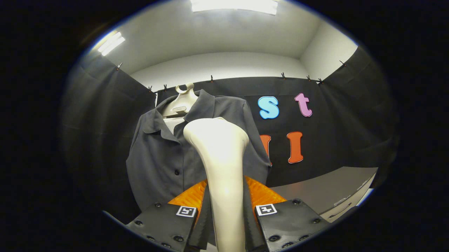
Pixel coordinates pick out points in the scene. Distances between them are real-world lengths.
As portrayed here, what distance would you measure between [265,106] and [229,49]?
80.61 inches

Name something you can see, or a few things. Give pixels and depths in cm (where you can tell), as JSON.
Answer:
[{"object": "table", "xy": [316, 188]}, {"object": "shirt", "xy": [164, 154], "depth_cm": 28.7}, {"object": "hanger", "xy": [181, 102]}, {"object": "steamer", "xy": [221, 164], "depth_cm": 11.5}]

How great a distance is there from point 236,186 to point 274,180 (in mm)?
1014

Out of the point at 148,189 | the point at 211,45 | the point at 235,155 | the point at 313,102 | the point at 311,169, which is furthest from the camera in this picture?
the point at 211,45

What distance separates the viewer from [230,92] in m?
1.096

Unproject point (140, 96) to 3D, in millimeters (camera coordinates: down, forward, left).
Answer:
(-413, 894, 922)

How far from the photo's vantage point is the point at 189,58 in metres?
2.036

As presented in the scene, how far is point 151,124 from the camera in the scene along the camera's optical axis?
12.67 inches

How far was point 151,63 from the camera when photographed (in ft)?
6.424

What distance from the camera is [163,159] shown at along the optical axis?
0.282 meters

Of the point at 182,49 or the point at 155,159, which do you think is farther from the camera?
the point at 182,49

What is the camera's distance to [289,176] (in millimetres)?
888

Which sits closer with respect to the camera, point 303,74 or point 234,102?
point 234,102

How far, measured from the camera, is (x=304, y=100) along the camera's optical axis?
39.75 inches

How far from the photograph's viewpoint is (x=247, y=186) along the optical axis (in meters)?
0.107

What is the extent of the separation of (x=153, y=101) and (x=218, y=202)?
58.65 inches

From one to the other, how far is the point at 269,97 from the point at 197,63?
6.207 ft

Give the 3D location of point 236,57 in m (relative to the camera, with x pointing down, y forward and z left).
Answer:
(-1.785, 1.970, -0.197)
